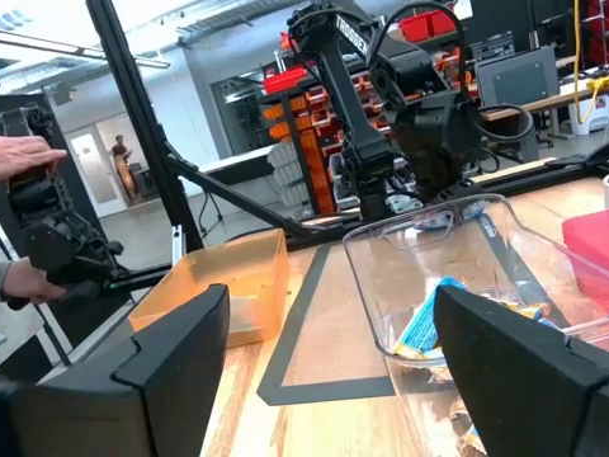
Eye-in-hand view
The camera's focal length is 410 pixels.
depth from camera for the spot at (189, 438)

Roughly 7.6 cm.

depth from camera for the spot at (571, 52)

Roughly 434.8 cm.

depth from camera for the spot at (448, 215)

Roughly 47.0 cm.

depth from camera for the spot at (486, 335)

Roughly 8.3 cm.

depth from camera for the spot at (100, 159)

Roughly 469.9 cm.

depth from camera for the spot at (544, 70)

Roughly 212.6 cm.

